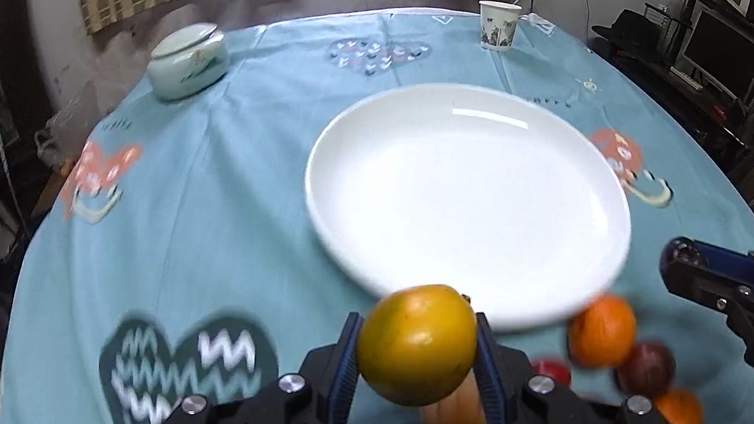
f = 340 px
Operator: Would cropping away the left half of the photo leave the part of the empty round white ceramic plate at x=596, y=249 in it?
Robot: yes
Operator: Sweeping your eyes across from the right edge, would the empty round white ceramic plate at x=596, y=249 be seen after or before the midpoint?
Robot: before
